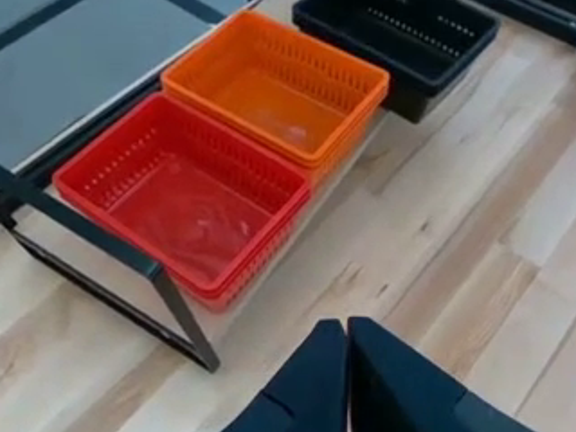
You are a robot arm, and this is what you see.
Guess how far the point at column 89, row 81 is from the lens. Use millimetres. 1899 millimeters.
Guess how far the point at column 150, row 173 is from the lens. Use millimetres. 492 millimeters.
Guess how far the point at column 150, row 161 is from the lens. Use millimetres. 491 millimeters.
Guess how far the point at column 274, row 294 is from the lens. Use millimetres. 493 millimeters.
